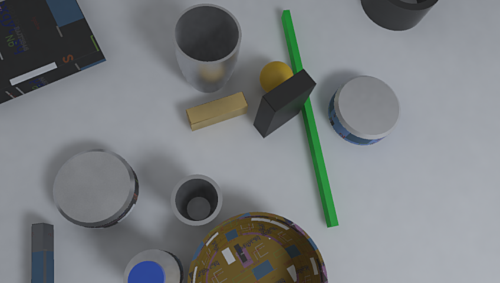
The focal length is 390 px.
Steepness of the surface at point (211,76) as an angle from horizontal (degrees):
88
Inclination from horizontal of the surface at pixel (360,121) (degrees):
0
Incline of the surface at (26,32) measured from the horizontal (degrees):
0
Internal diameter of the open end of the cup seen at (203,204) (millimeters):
42
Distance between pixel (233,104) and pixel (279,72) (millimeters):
68
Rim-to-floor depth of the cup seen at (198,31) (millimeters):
95
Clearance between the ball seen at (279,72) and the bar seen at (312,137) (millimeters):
8
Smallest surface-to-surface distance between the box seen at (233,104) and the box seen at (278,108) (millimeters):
17
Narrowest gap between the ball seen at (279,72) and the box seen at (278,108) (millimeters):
6
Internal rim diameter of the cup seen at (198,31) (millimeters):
68
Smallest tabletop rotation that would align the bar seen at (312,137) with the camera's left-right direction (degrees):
80
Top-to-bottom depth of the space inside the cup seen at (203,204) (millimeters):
70
